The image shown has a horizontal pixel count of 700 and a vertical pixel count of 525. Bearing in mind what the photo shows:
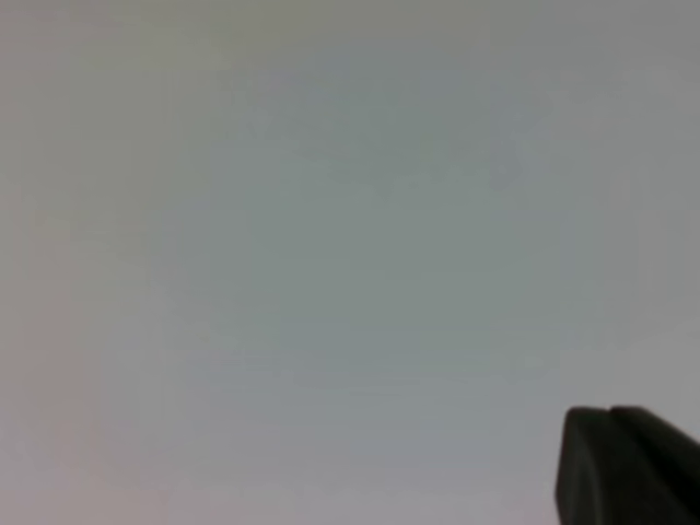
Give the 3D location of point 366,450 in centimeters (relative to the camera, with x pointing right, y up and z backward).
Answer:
(2.3, -13.4, -53.0)

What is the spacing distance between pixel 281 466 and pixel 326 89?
0.968ft

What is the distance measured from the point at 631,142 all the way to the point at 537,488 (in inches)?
10.68

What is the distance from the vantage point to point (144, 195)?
1.632ft

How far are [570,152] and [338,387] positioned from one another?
0.803 feet

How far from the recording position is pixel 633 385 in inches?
20.04

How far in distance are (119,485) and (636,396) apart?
416 mm

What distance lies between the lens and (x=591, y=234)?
488 mm

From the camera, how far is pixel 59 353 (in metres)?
0.532

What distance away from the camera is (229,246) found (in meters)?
0.503

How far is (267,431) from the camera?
0.533 meters

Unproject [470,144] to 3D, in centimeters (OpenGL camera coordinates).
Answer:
(9.5, 9.8, -47.9)

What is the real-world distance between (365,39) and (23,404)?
391mm

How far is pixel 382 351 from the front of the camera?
51.3cm

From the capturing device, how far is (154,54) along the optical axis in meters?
0.475

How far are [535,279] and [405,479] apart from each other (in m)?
0.188

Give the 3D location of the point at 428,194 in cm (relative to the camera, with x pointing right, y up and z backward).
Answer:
(6.6, 6.4, -48.7)

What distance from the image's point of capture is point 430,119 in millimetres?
477
